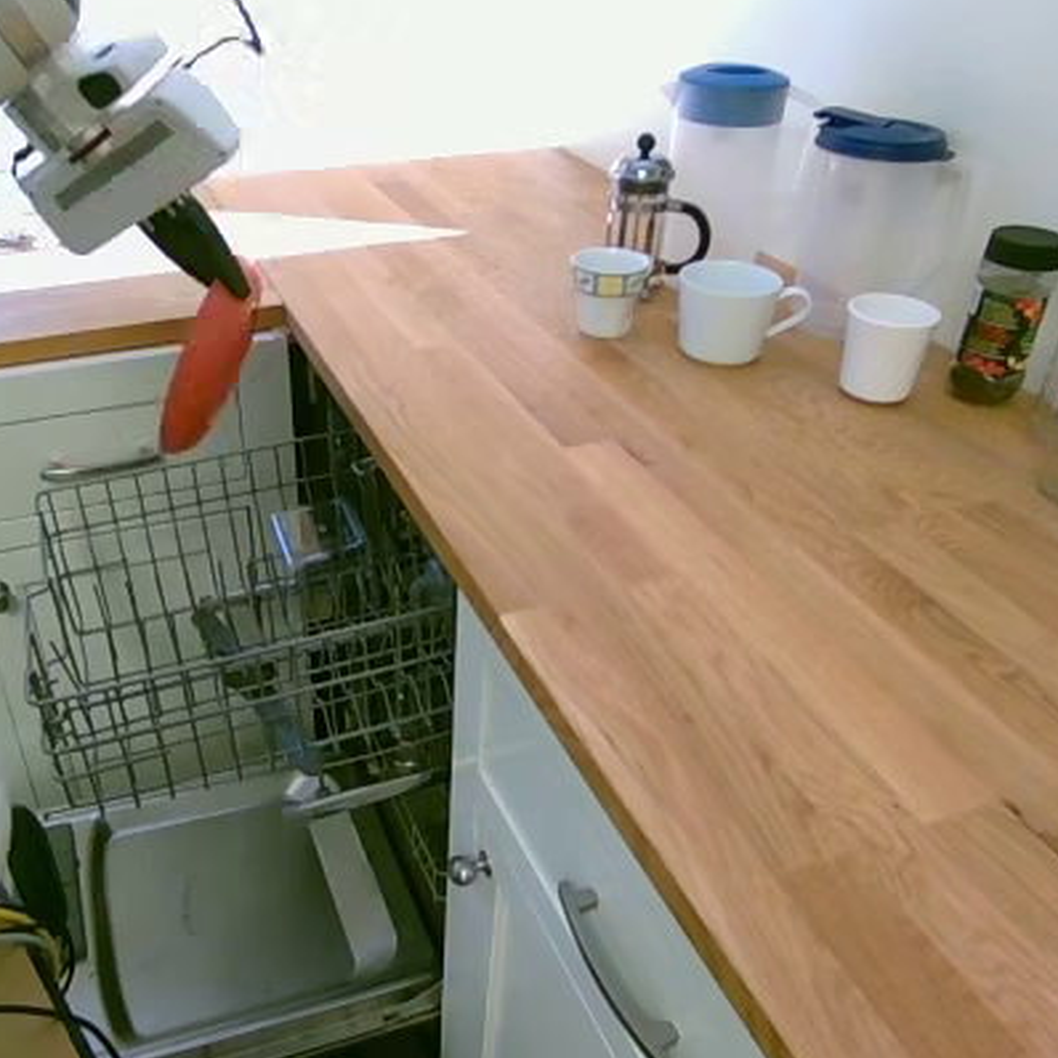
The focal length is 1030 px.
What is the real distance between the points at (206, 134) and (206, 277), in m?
0.14
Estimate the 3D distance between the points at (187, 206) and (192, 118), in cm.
9.3
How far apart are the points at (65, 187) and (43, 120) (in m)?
0.08
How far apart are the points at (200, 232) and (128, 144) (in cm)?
8.8
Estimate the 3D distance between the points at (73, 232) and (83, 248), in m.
0.02
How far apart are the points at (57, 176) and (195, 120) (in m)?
0.15
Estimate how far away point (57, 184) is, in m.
0.83
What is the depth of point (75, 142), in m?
0.78
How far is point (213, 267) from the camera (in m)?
0.86
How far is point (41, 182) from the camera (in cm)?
83.2
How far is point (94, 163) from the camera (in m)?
0.81
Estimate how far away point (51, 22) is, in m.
0.67
